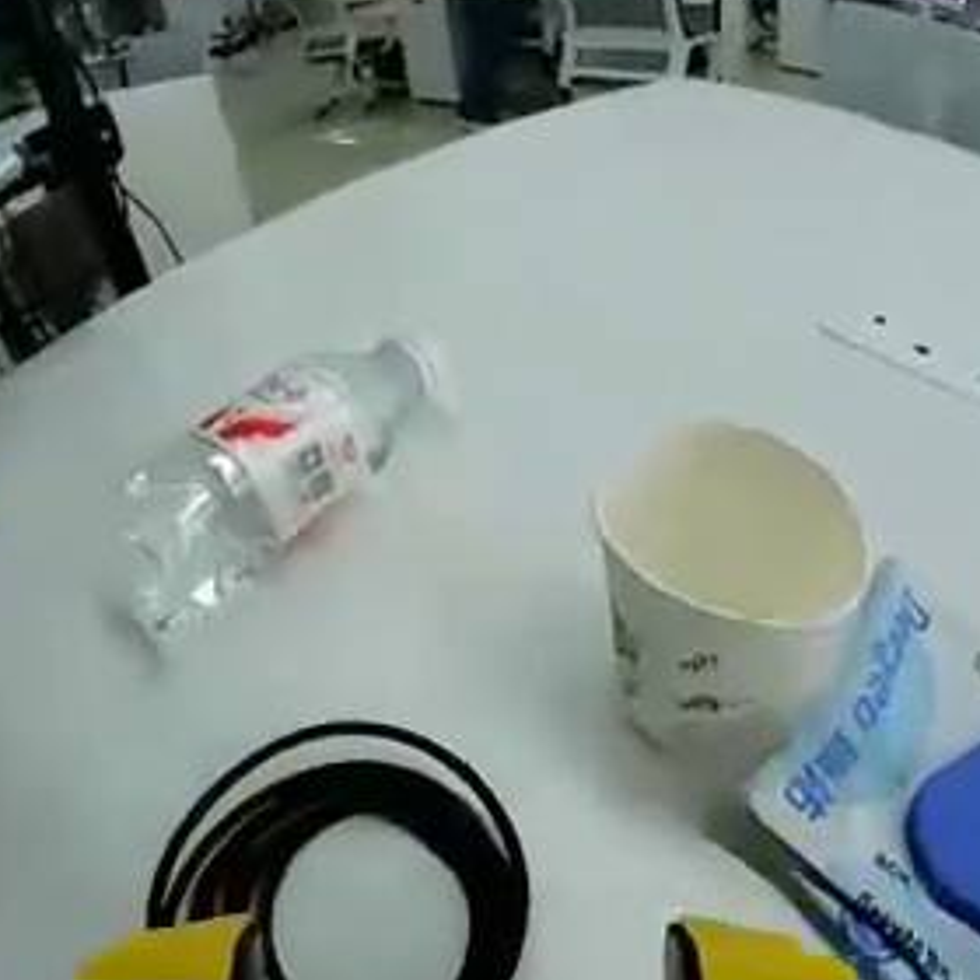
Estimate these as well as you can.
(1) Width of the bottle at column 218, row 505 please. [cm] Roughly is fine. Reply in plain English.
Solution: The width of the bottle at column 218, row 505 is 6 cm.
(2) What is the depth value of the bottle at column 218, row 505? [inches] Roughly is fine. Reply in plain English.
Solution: The camera sees the bottle at column 218, row 505 at a depth of 10 in.
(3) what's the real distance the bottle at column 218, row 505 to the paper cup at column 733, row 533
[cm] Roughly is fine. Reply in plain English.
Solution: From the bottle at column 218, row 505 to the paper cup at column 733, row 533 it is 18 cm.
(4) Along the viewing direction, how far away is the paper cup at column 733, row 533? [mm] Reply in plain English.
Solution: From where the picture was taken, the paper cup at column 733, row 533 is about 197 mm away.
